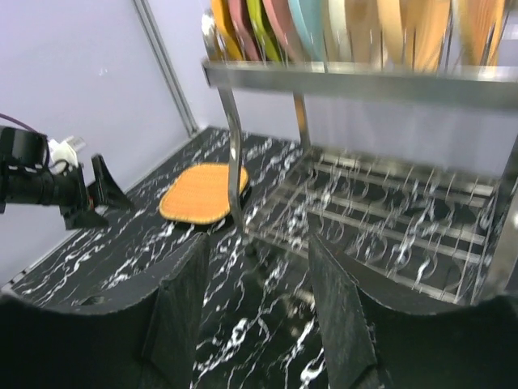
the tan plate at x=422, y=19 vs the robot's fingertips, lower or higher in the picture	higher
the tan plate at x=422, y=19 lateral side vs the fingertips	right
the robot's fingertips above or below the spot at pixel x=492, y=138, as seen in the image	below
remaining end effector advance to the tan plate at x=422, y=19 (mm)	302
